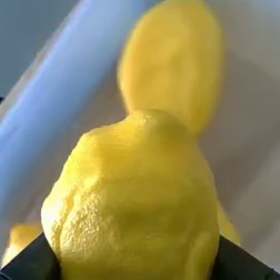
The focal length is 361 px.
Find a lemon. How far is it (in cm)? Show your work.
Position in the image: (132, 248)
Opposite edges: (55, 251), (217, 219)
Span in pixels = √((217 − 55)² + (251 − 219)²) = 165 px
Real span ≈ 3.8 cm
Distance = focal length × real span / span in pixels = 361 × 3.8 / 165 = 8.3 cm
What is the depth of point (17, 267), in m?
0.077
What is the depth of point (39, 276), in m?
0.074
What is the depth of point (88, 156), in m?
0.089
